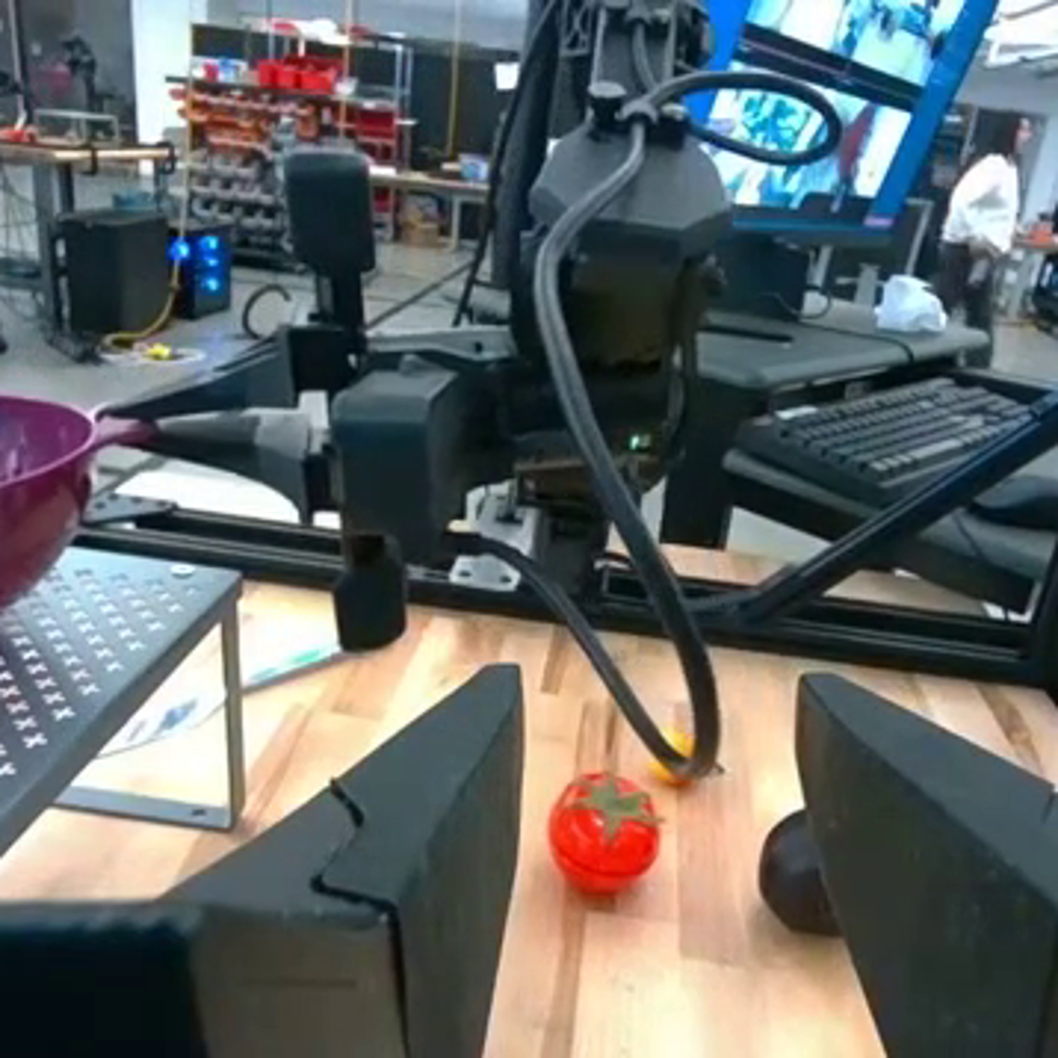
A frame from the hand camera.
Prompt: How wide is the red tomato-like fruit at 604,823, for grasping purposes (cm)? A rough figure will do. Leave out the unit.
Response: 5

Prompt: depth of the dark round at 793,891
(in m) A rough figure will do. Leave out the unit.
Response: 0.43

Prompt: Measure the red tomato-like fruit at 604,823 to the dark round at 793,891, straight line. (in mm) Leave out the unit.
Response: 91

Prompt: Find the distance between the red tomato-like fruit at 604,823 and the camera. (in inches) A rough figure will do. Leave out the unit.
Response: 17

